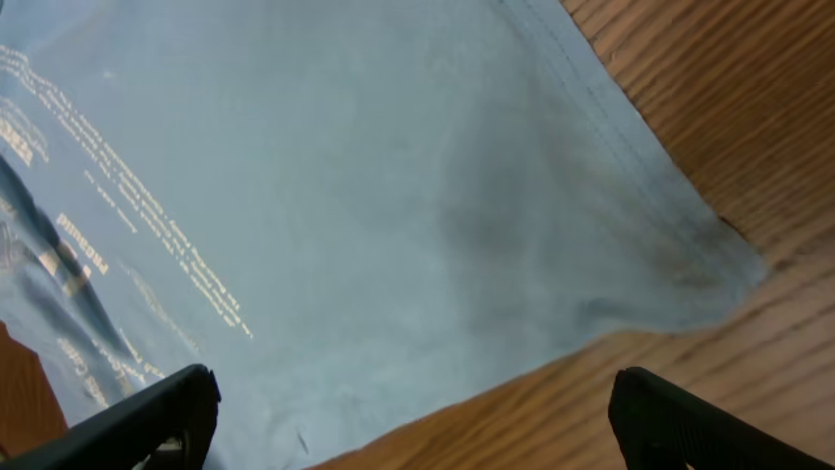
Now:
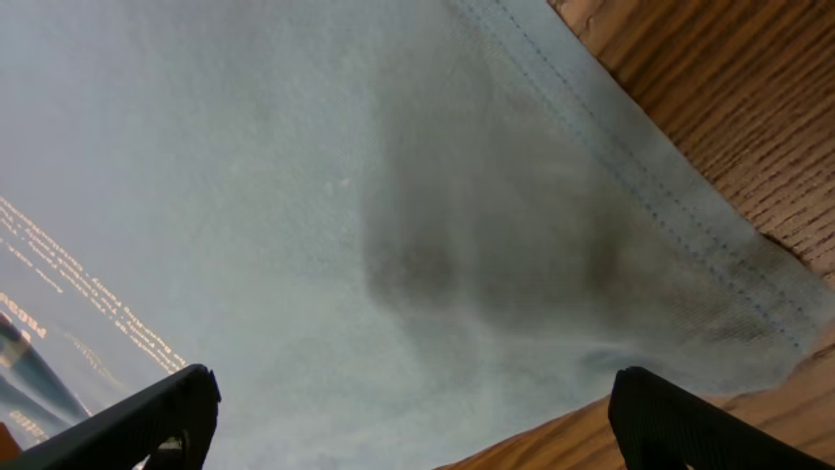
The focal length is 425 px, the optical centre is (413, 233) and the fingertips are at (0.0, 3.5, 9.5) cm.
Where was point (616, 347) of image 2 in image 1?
[607, 295]
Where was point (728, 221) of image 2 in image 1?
[695, 204]
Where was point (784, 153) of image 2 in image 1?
[735, 157]
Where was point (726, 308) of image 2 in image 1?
[687, 265]
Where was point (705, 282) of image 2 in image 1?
[674, 245]
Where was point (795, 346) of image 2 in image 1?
[733, 297]
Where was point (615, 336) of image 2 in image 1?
[606, 284]
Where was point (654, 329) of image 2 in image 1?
[635, 278]
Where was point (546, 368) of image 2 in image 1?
[551, 315]
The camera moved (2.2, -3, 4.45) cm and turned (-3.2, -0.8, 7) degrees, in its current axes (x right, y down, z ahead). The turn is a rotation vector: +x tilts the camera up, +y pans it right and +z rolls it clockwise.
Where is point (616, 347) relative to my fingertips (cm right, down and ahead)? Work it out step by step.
In image 1: (607, 295)
Lens distortion: small
Without the rotation = (607, 295) rotated by (3.2, 0.8, -7) degrees = (618, 247)
Disparity in y = 247 − 347 = -100 px
Pixels from centre = 247 − 233 = 14 px
Depth = (focal length × move down − pixels from centre × move ahead) ÷ disparity = (425 × (-3) − 14 × 4.45) ÷ (-100) = (-1275 − 62.3) ÷ (-100) = -1337.3 ÷ (-100) = 13.4 cm
Right of the camera = (x − centre x) × depth ÷ focal length = (616 − 413) × 13.4 ÷ 425 = 6.4 cm
Down from the camera = (y − centre y) × depth ÷ focal length = (347 − 233) × 13.4 ÷ 425 = 3.6 cm
From the fingertips = (right, down, depth) − fingertips = (6.4, 3.6, 13.4) − (0.0, 3.5, 9.5) = (6.4, 0.1, 3.9) cm
Between the fingers? no
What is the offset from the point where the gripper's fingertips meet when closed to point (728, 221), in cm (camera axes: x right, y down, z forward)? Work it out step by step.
In image 1: (695, 204)
Lens distortion: small
Without the rotation = (695, 204) rotated by (3.2, 0.8, -7) degrees = (699, 145)
Disparity in y = 145 − 221 = -76 px
Pixels from centre = 145 − 233 = -88 px
Depth = (focal length × move down − pixels from centre × move ahead) ÷ disparity = (425 × (-3) − (-88) × 4.45) ÷ (-76) = (-1275 − (-391.6)) ÷ (-76) = -883.4 ÷ (-76) = 11.6 cm
Right of the camera = (x − centre x) × depth ÷ focal length = (728 − 413) × 11.6 ÷ 425 = 8.6 cm
Down from the camera = (y − centre y) × depth ÷ focal length = (221 − 233) × 11.6 ÷ 425 = -0.3 cm
From the fingertips = (right, down, depth) − fingertips = (8.6, -0.3, 11.6) − (0.0, 3.5, 9.5) = (8.6, -3.8, 2.1) cm
Between the fingers? no
